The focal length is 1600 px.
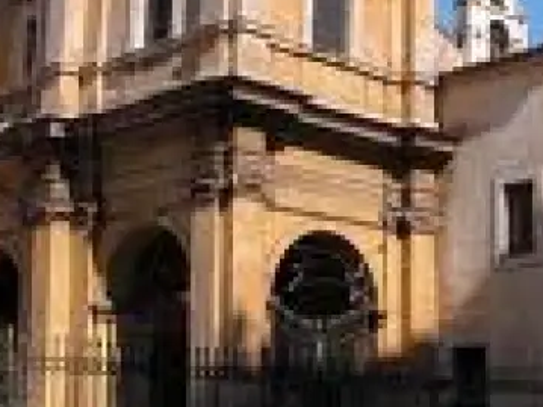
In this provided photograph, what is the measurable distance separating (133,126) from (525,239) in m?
5.94

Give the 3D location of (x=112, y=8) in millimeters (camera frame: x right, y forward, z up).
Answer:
(-2451, 24858, 3020)

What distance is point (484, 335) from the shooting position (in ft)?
77.0

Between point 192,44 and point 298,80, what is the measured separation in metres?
1.61

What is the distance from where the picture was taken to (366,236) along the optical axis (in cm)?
2393

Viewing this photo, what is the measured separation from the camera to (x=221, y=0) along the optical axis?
22450 millimetres

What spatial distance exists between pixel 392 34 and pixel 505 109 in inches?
92.1

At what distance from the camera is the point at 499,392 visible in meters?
22.0

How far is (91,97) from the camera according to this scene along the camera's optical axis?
2466 cm

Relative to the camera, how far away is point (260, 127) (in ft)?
72.2

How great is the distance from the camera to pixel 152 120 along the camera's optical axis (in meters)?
23.0

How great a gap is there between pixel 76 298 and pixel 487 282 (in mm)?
6180

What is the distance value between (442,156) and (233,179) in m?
4.14

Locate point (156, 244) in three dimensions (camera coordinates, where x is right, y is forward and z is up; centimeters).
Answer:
(-173, 2430, -61)

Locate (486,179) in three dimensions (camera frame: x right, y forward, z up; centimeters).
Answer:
(322, 2381, 36)

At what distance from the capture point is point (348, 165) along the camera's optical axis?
77.7 ft

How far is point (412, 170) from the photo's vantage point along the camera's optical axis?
79.3 ft

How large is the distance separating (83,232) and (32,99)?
258 cm
